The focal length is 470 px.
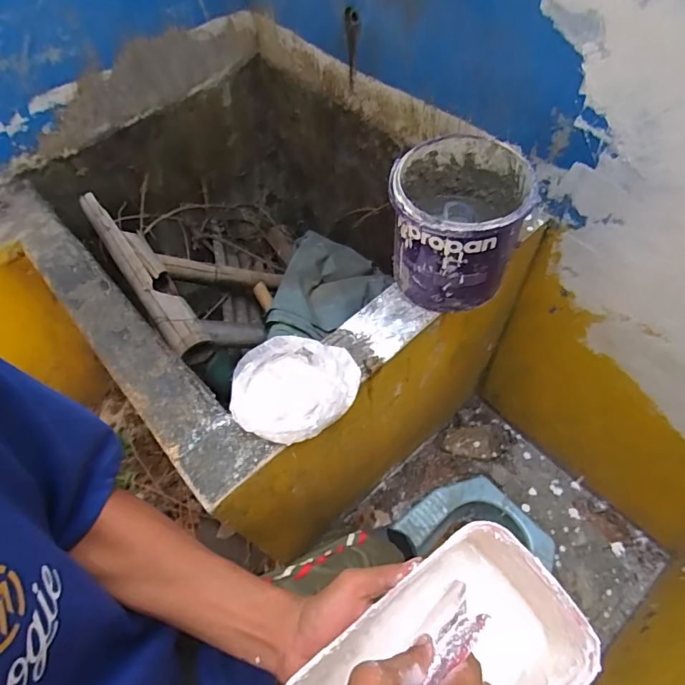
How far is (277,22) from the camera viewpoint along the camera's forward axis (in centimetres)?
112.6

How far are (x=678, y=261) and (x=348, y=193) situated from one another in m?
0.843

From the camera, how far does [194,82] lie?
1124 mm

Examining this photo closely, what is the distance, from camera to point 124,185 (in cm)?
109.4

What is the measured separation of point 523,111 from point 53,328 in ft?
3.688

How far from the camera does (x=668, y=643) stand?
901 mm

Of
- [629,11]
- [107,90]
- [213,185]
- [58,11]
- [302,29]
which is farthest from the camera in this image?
[213,185]

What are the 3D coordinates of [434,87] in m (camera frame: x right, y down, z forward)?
(0.176, -0.488, 0.905)

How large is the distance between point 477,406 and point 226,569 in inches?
44.83

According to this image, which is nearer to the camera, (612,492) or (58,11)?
(58,11)

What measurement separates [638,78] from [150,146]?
37.54 inches

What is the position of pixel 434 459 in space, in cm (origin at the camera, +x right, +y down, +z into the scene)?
(26.3, 33.4, 134.8)

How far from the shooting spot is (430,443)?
53.56 inches

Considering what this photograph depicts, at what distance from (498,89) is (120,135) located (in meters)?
0.794

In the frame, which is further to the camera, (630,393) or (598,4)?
(630,393)

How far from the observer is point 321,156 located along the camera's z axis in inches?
49.80

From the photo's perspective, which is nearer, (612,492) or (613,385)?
(613,385)

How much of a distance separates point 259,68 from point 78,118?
450 millimetres

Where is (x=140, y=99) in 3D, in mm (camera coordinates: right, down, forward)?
(-449, -542, 1052)

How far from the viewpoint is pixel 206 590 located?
36.9cm

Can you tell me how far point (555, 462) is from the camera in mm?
1315

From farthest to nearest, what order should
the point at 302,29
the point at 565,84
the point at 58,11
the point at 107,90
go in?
1. the point at 302,29
2. the point at 107,90
3. the point at 58,11
4. the point at 565,84

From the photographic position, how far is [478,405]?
1.407m
